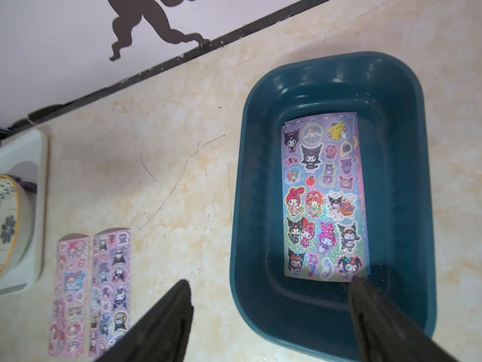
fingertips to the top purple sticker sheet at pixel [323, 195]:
5.9 in
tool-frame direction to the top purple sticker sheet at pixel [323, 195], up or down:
down
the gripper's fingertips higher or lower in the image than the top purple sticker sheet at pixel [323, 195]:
lower
